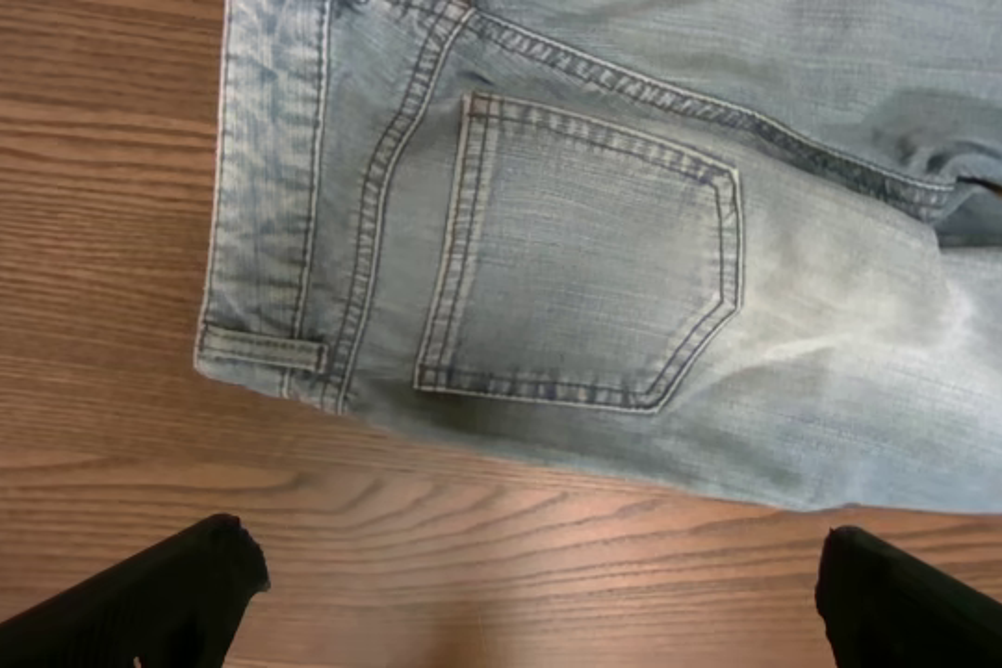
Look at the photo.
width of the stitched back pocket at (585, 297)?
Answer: About 12.9 cm, judging by the image.
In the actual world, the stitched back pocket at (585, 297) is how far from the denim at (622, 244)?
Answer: Close to 2.8 cm.
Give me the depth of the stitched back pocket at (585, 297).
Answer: 26.7 cm, roughly.
